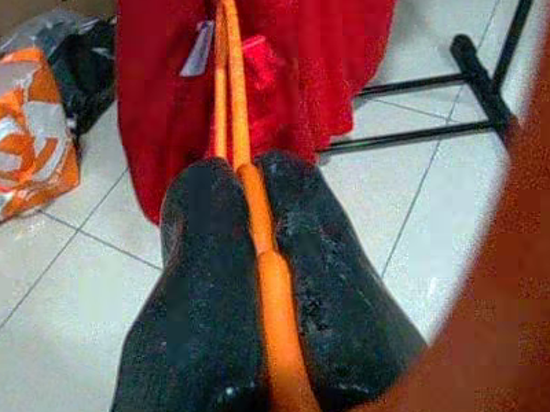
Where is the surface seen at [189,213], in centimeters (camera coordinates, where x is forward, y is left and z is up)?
(7.6, 1.2, -0.1)

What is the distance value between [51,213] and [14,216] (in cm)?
7.7

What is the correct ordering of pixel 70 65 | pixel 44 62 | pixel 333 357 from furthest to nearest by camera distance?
pixel 70 65 > pixel 44 62 > pixel 333 357

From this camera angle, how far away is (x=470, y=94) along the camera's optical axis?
105.4cm

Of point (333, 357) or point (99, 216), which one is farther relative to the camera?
point (99, 216)

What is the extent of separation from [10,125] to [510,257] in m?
0.931

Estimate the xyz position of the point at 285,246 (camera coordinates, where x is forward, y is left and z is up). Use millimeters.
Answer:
(70, -1, -5)

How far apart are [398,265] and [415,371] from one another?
85.2 cm

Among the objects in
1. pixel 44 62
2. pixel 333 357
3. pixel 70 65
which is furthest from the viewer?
pixel 70 65

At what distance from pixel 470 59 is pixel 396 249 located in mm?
407

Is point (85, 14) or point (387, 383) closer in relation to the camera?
point (387, 383)

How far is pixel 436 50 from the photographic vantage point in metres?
1.123

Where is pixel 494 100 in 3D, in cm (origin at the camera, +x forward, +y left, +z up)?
(99.9, -37.6, 18.4)

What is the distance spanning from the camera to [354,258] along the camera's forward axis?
0.069 metres

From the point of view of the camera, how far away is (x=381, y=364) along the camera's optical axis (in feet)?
0.219

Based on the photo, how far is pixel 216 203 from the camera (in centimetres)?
7.7

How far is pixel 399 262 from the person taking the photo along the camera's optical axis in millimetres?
899

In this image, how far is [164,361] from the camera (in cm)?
5.7

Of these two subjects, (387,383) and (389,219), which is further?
(389,219)

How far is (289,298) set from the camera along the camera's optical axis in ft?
0.213

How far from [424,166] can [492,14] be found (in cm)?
41.3

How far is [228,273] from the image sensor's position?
2.57 inches
